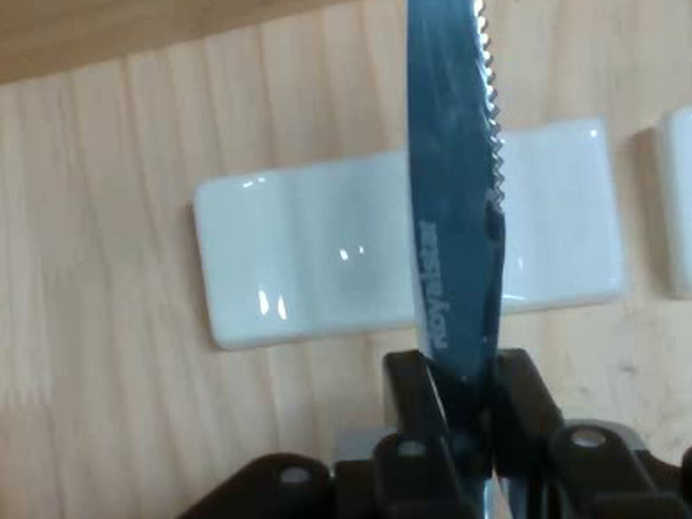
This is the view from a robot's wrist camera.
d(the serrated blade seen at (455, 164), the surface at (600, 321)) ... 10 centimeters
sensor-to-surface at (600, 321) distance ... 27 centimeters
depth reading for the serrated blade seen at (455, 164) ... 18 centimeters
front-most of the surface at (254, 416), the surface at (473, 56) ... the surface at (473, 56)
